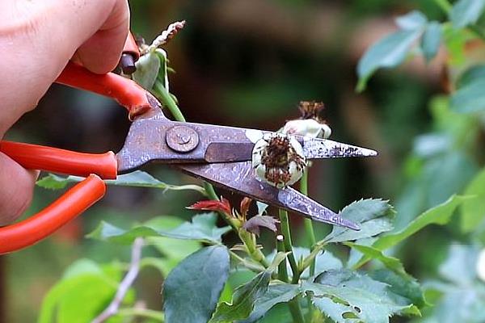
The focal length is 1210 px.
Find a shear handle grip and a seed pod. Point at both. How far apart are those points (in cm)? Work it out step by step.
Shear handle grip: pixel (107, 87), depth ≈ 47.3 cm
Seed pod: pixel (278, 160), depth ≈ 43.8 cm
Offset in the image plane ≈ 7.2 cm
Depth offset = 47.3 − 43.8 = 3.5 cm
Total distance = √(offset in the image plane² + depth offset²) = √(7.2² + 3.5²) = 8.0 cm
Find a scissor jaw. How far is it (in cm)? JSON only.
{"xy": [225, 160], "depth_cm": 46.8}
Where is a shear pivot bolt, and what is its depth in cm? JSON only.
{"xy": [182, 139], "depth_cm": 46.9}
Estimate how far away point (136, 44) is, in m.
0.47
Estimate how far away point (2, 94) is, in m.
0.41
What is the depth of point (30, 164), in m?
0.46
